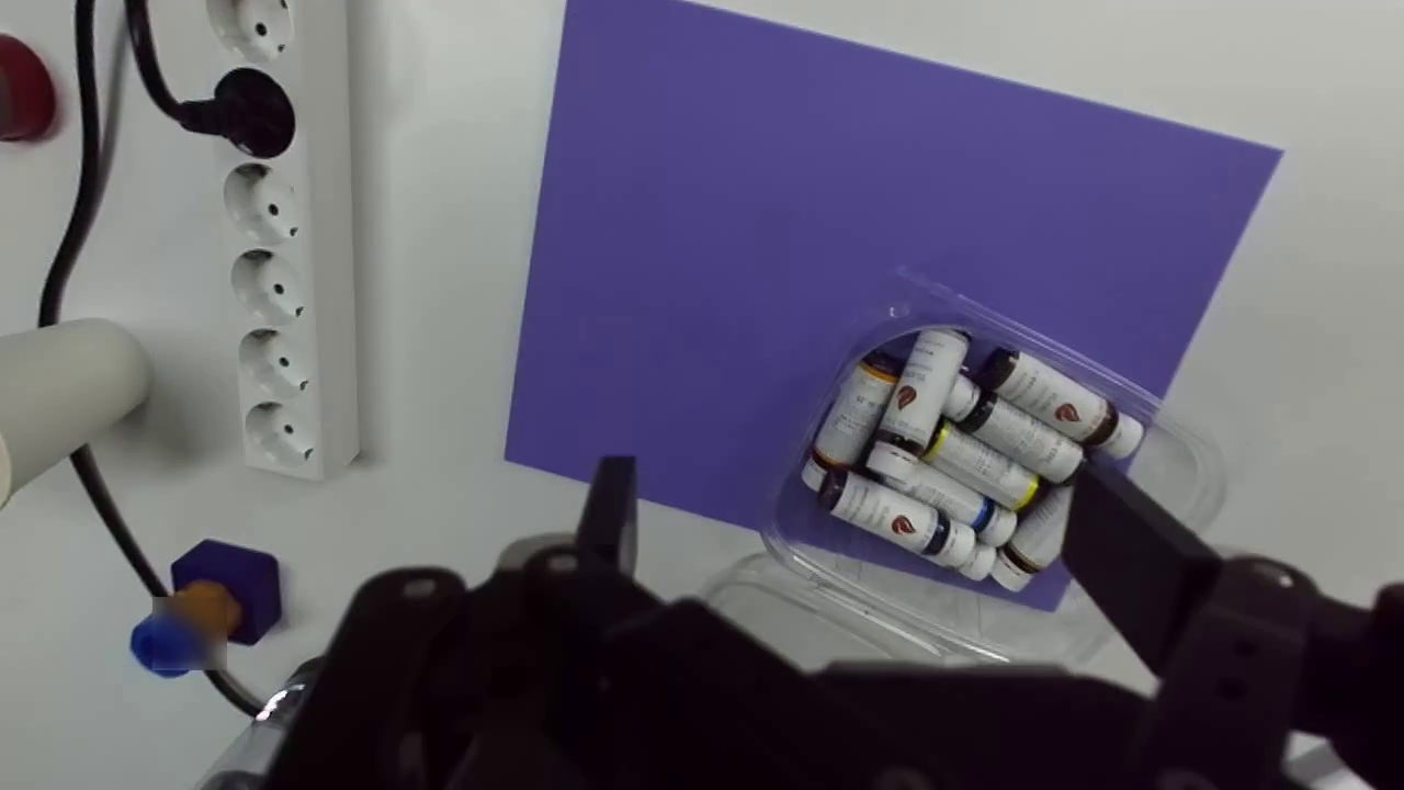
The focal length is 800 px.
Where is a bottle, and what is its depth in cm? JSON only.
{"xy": [925, 388], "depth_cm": 37.6}
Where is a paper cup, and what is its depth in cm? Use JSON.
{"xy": [66, 377], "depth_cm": 41.2}
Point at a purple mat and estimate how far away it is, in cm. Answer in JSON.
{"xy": [702, 252], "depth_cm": 40.4}
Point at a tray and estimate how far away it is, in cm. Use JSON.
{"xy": [1173, 466], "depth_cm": 41.3}
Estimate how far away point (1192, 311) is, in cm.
38.3
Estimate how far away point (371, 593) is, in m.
0.106
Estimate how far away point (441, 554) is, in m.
0.500
